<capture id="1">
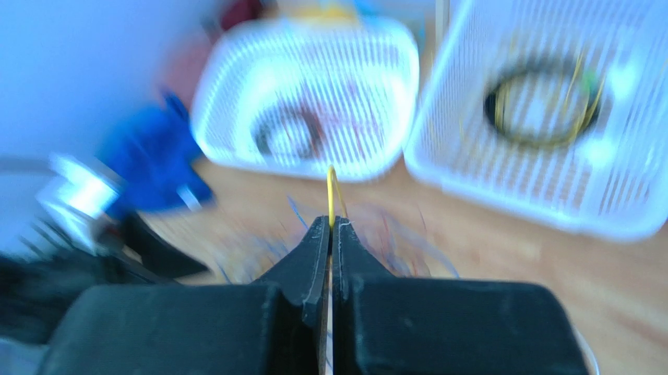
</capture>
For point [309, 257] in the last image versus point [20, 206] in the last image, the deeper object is point [20, 206] in the last image.
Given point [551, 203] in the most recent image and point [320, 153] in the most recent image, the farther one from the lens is point [320, 153] in the most recent image.
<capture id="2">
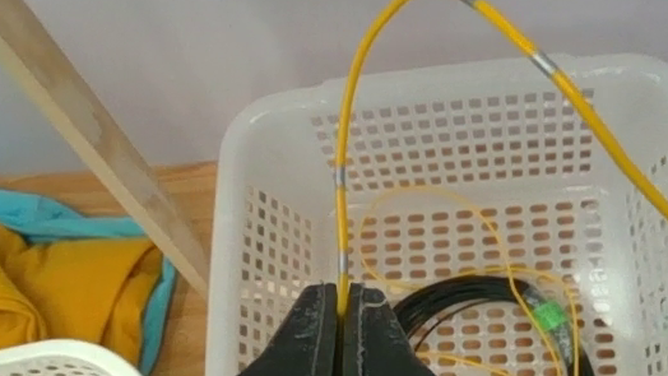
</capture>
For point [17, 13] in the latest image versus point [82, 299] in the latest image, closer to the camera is point [17, 13] in the latest image.
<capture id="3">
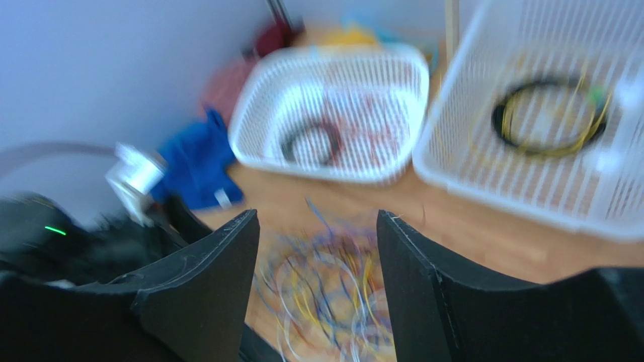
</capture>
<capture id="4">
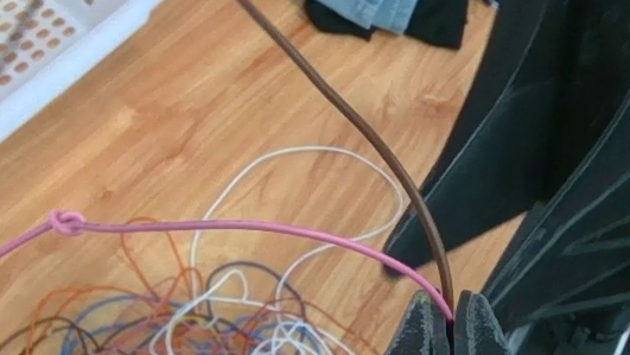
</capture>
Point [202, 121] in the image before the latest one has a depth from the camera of 85 centimetres.
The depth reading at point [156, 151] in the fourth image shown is 60 centimetres.
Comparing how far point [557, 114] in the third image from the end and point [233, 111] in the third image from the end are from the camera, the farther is point [233, 111] in the third image from the end.
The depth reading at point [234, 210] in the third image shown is 65 centimetres.
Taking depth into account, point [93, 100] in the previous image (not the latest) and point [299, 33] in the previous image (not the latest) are 54 centimetres apart.
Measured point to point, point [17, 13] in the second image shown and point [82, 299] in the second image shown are 28 centimetres apart.
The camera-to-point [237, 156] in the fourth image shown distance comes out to 61 centimetres.
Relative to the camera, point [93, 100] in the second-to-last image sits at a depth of 67 centimetres.
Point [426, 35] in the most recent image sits 72 centimetres from the camera.
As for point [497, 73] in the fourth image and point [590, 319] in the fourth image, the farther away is point [590, 319] in the fourth image.
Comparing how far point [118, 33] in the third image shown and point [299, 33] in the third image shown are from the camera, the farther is point [299, 33] in the third image shown.
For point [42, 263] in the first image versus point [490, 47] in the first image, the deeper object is point [490, 47] in the first image.
